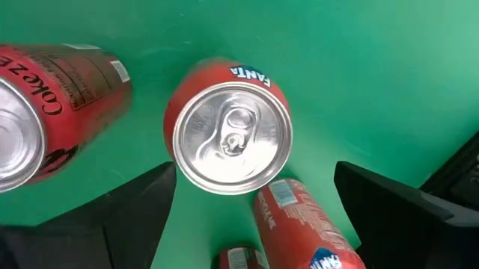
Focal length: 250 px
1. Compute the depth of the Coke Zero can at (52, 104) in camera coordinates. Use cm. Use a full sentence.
The depth of the Coke Zero can at (52, 104) is 10.1cm.
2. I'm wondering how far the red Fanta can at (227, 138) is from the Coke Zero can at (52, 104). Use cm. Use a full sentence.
The direct distance between the Coke Zero can at (52, 104) and the red Fanta can at (227, 138) works out to 7.5cm.
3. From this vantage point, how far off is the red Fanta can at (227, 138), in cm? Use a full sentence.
From the viewpoint of this photo, the red Fanta can at (227, 138) is 11.0cm away.
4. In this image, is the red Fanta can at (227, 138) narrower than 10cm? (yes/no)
Yes
